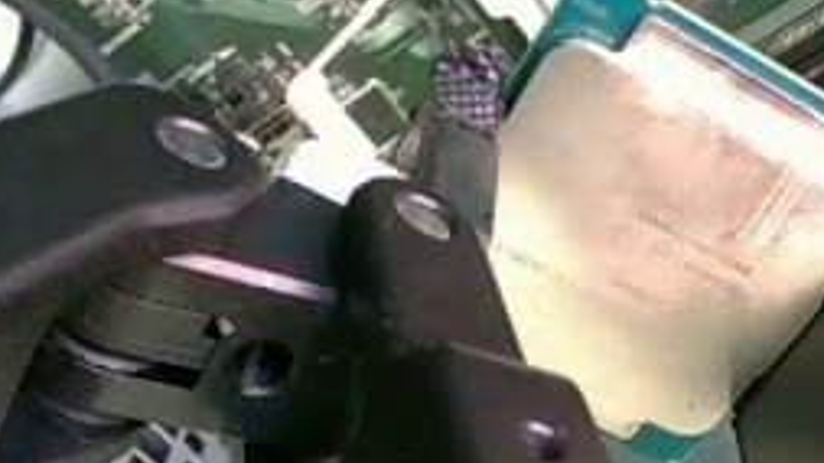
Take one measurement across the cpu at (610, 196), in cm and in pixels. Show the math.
Real span ≈ 4.2 cm
Edges: (497, 127), (808, 317)
Span in pixels = √((808 − 497)² + (317 − 127)²) = 364 px
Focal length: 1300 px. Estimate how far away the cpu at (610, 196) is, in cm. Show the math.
Depth = focal length × real span ÷ span in pixels = 1300 × 4.2 ÷ 364 = 15.0 cm
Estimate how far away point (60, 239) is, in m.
0.087
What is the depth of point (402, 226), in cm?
10.9
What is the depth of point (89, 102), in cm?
10.1
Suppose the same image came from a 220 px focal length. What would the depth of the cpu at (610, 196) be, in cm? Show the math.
Depth = focal length × real span ÷ span in pixels = 220 × 4.2 ÷ 364 = 2.5 cm
